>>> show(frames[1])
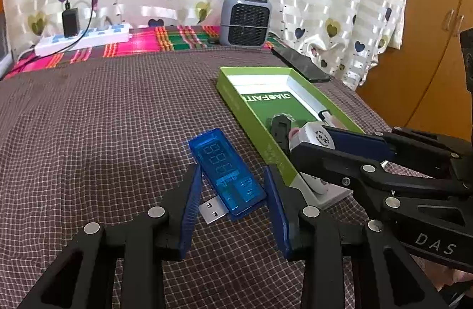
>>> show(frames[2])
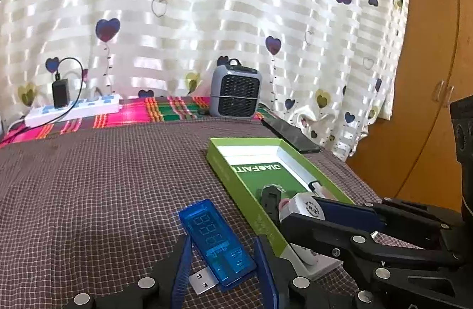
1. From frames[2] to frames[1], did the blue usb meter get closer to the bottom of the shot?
no
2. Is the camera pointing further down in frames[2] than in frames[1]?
no
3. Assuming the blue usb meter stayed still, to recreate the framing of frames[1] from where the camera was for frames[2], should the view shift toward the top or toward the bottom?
toward the bottom
